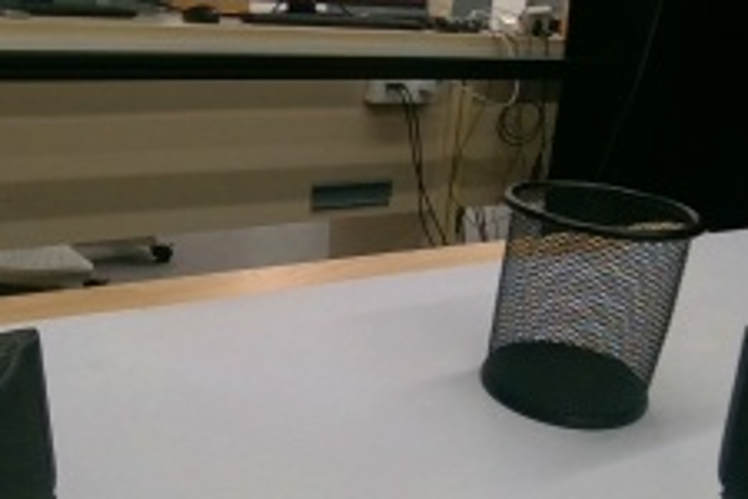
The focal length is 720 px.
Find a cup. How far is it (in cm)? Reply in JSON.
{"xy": [596, 237], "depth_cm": 30.4}
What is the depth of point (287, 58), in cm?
115.9
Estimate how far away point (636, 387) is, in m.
0.337
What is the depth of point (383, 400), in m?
0.355
